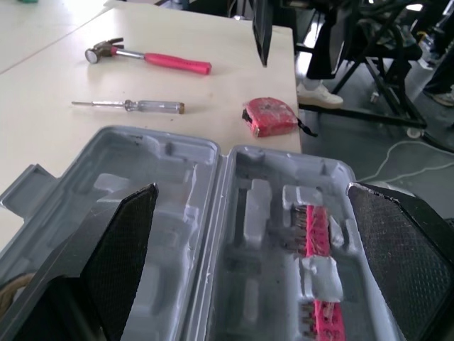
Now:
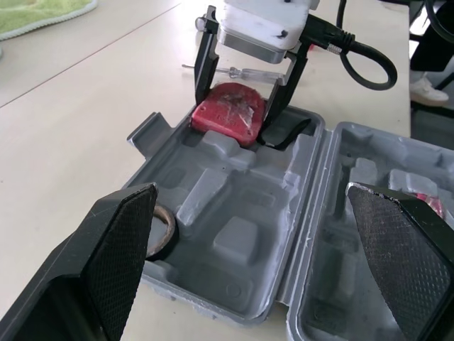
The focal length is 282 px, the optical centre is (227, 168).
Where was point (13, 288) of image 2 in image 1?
out of view
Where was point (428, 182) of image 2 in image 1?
[315, 192]
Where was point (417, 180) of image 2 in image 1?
[305, 192]
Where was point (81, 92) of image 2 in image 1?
out of view
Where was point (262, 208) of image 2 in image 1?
[164, 248]
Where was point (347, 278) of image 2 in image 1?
[251, 303]
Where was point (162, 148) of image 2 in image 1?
[46, 204]
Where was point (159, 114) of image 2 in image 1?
[37, 166]
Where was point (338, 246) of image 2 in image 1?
[241, 272]
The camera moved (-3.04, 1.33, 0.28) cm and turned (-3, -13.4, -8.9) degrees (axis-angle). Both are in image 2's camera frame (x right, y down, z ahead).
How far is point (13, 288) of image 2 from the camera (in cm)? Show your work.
Match in image 1: out of view, so can't triangulate
Depth ≈ 16.3 cm
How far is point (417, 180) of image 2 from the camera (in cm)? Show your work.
Match in image 1: (305, 192)
Lens distortion: small
Without the rotation = (305, 192) rotated by (3, 13.4, 8.9) degrees = (377, 197)
Shift in x = 377 - 417 = -40 px
Pixels from centre = 377 - 227 = 150 px
Depth = (focal length · move right - pixels from centre · move ahead) / shift = (282 · (-3.04) - 150 · 0.28) / (-40) = (-857.28 - 42) / (-40) = -899.28 / (-40) = 22.5 cm
